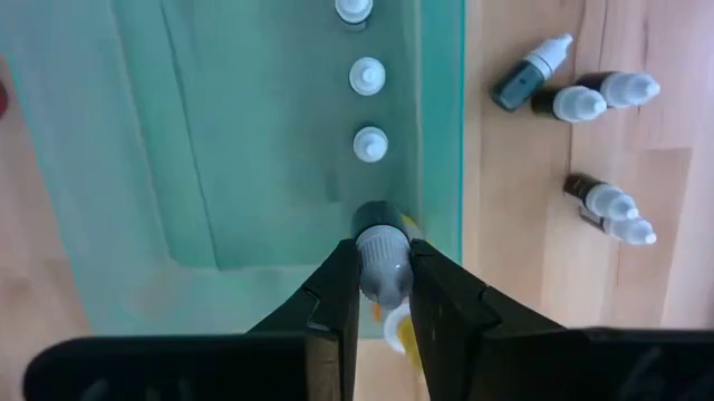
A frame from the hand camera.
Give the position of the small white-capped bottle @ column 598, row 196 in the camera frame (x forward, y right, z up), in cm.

(19.9, 13.5, 0.1)

